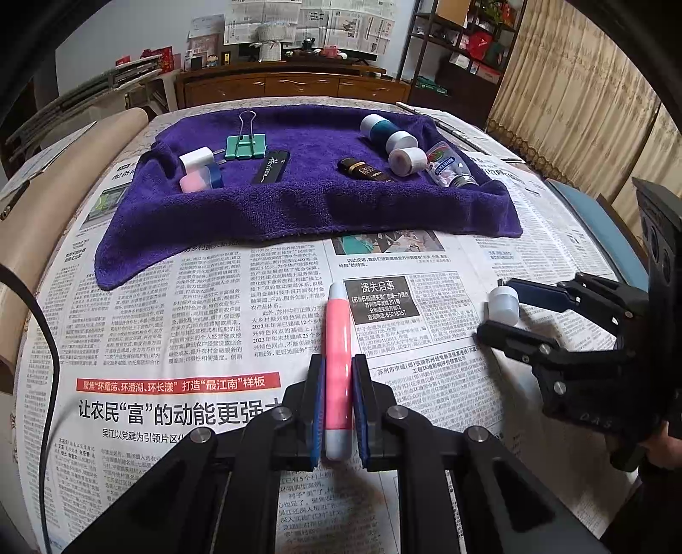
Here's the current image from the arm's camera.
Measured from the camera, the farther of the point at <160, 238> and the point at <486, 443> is the point at <160, 238>.
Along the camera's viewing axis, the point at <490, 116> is 193.9 cm out.
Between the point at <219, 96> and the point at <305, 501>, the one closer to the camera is the point at <305, 501>.
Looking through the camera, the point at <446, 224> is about 20.1 cm away.
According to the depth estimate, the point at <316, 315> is 14.6 cm from the camera.
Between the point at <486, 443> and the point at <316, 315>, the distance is 10.8 cm.
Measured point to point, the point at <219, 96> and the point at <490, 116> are 259.9 cm apart.
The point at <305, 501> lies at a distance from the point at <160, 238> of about 17.8 cm.
